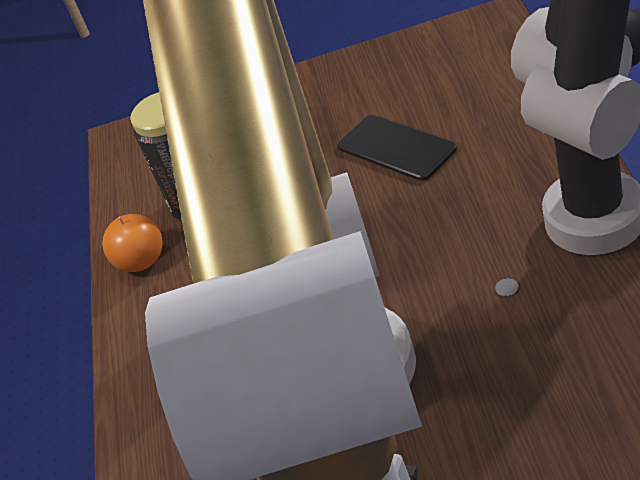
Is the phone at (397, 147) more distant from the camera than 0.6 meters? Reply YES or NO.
YES
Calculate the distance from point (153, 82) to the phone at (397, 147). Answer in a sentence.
The distance of point (153, 82) from the phone at (397, 147) is about 1.65 meters.
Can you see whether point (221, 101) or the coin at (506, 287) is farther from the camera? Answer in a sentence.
Of point (221, 101) and the coin at (506, 287), the more distant from the viewpoint is the coin at (506, 287).
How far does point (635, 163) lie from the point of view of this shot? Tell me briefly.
Point (635, 163) appears at a camera distance of 2.20 meters.
